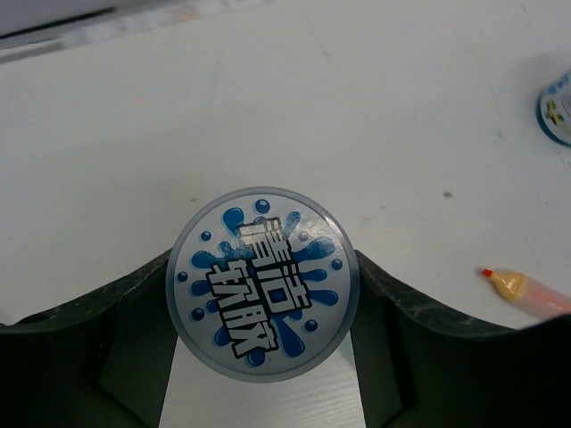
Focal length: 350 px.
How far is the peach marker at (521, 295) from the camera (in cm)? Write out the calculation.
Actual span: about 2.4 cm
Edges: (516, 307), (530, 278)
Apparent span = sqrt((530 - 516)^2 + (307 - 278)^2) = 32 px
Distance = focal length * actual span / apparent span = 350 * 2.4 / 32 = 26.2 cm
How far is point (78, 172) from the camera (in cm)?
28.5
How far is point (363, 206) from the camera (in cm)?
27.9
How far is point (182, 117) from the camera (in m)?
0.294
